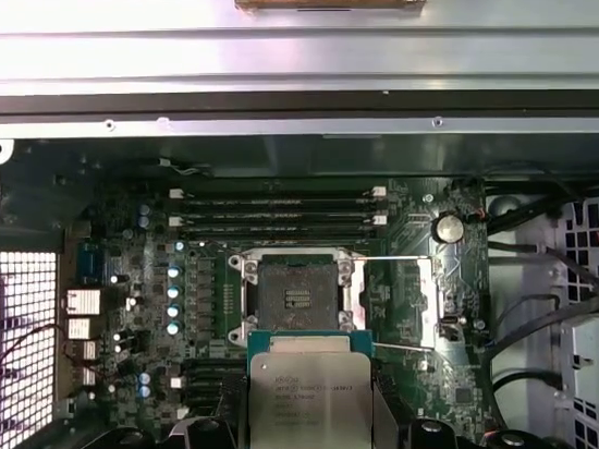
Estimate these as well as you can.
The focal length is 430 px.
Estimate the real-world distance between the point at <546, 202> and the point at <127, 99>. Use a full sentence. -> The segment joining the point at <546, 202> and the point at <127, 99> has a length of 30.9 centimeters.
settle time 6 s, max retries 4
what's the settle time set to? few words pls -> 6 s
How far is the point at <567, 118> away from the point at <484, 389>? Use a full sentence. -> Going straight from the point at <567, 118> to the point at <484, 389> covers 21.6 centimeters.
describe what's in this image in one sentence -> A gripper holds a processor near an open socket on a green motherboard inside a metal computer chassis.
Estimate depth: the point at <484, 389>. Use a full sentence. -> The point at <484, 389> sits 31.9 centimeters from the camera.
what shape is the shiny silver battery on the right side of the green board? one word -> Round
